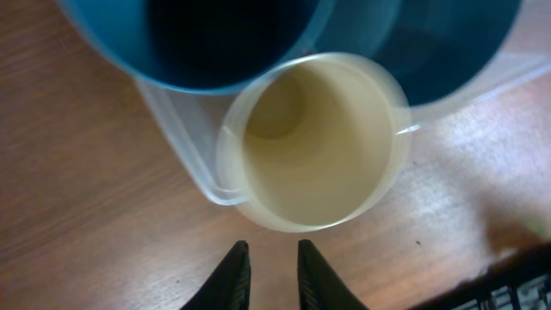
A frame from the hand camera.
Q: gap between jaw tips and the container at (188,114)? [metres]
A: 0.182 meters
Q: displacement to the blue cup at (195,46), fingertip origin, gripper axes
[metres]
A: 0.075 meters left, 0.049 meters up, 0.211 meters forward
